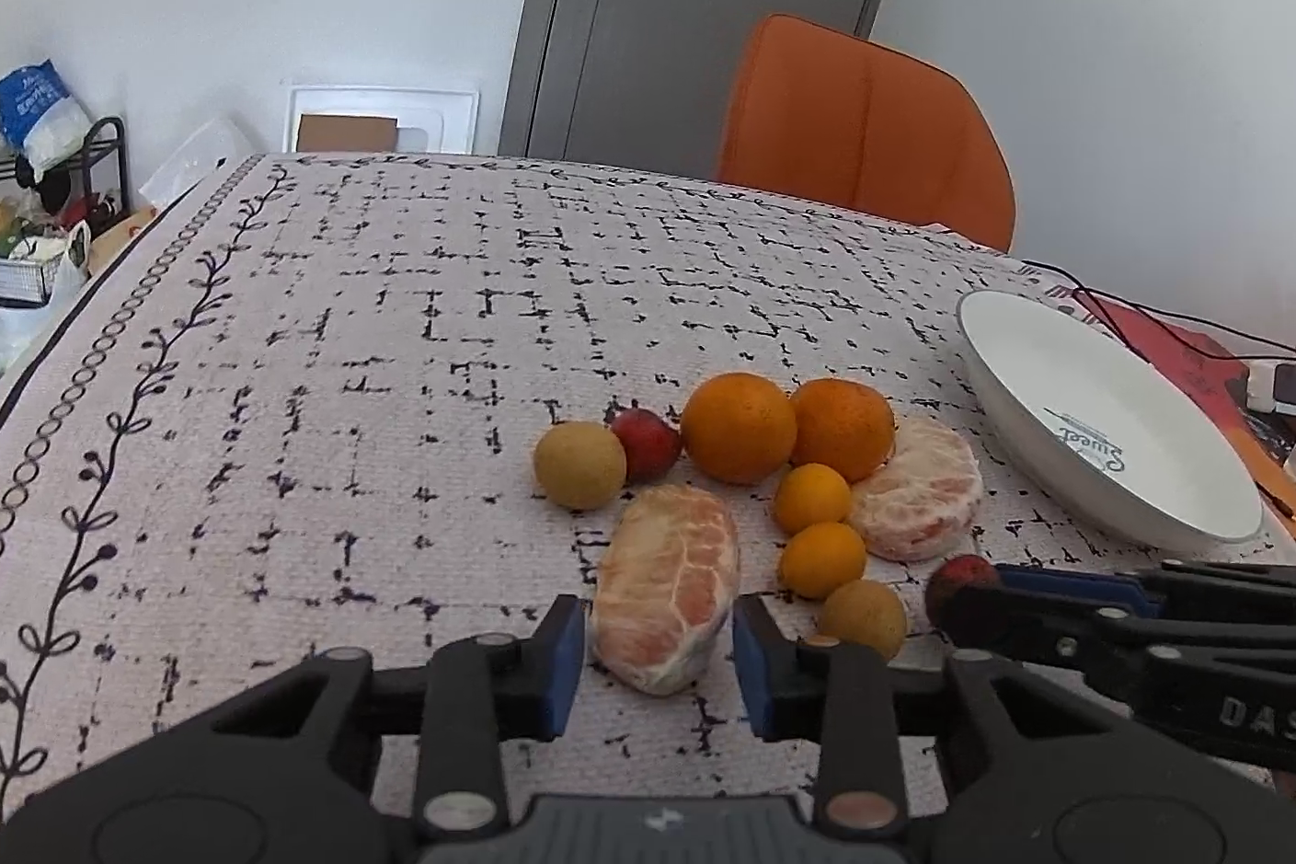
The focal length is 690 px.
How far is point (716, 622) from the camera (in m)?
0.16
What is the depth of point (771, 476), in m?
0.24
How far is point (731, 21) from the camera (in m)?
1.45
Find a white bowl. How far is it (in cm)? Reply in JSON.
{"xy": [1084, 413], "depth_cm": 34.7}
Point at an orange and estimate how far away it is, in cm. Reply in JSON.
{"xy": [738, 426], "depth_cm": 21.4}
